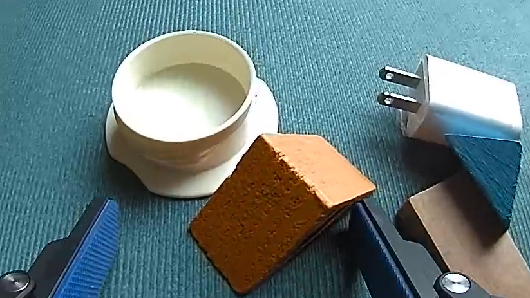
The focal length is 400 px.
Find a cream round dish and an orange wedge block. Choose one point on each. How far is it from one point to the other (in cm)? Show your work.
Cream round dish: at (186, 111), depth ~ 14.0 cm
Orange wedge block: at (277, 208), depth ~ 10.3 cm
Offset across the image ~ 3.8 cm
Depth offset = 14.0 - 10.3 = 3.7 cm
Total distance = sqrt(offset across the image**2 + depth offset**2) = sqrt(3.8**2 + 3.7**2) = 5.3 cm
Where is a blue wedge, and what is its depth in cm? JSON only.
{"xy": [489, 176], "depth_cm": 10.2}
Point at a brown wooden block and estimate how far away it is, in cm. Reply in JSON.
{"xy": [470, 247], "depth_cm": 10.0}
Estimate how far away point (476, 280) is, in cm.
9.3
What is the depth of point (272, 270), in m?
0.106
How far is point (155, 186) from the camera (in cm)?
13.2
